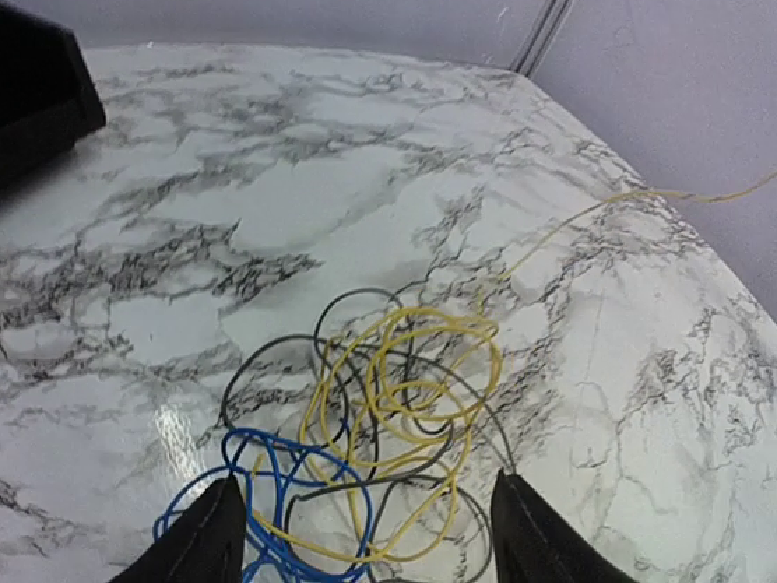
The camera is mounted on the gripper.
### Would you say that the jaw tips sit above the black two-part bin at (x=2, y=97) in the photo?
no

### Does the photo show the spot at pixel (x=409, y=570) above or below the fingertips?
below

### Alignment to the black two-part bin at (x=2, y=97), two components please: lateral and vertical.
left 29.4 cm, up 8.4 cm

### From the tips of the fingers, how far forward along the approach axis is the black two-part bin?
approx. 25.3 cm

